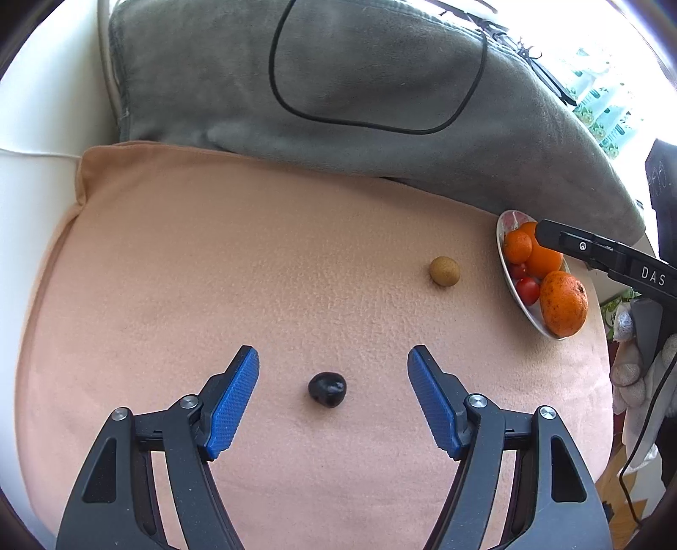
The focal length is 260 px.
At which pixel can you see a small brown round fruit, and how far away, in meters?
(444,271), 0.213 meters

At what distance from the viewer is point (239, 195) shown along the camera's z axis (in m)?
0.217

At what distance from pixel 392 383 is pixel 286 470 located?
0.099 metres

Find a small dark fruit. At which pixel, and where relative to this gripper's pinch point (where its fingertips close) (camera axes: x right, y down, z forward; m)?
(327,389), offset (-0.004, 0.033, 0.022)

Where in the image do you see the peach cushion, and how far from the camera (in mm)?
[211,274], 183 mm

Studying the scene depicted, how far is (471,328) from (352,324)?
0.388ft

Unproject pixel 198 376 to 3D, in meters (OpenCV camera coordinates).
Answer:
(-0.091, 0.064, 0.150)

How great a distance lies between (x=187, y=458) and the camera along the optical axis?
47 mm

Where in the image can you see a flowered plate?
(505, 262)

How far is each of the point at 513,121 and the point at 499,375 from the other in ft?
0.776

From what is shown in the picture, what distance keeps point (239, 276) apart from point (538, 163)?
306mm

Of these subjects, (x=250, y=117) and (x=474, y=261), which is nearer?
(x=250, y=117)

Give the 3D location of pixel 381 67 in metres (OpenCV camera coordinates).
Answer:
(0.036, -0.158, 0.143)

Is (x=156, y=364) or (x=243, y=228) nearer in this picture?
(x=156, y=364)

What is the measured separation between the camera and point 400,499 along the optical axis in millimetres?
136

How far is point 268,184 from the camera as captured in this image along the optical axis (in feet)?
0.755

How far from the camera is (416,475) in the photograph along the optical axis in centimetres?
14.7

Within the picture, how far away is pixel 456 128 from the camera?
0.600ft

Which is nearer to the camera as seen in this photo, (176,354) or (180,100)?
(176,354)

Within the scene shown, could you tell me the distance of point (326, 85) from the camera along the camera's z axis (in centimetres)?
16.2

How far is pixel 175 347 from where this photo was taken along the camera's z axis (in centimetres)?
15.3
